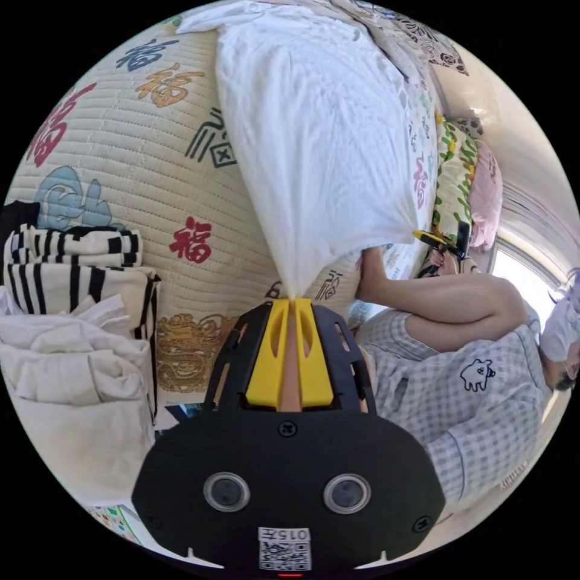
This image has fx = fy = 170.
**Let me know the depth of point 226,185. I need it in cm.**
Approx. 17.7cm.

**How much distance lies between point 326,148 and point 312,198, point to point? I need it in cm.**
Approx. 10.2cm.

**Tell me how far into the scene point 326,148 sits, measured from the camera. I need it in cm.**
Approx. 22.9cm.

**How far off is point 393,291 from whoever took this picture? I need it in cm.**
Approx. 48.4cm.

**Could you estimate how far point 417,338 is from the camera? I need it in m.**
Approx. 0.418m.

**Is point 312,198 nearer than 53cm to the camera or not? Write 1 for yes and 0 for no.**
1

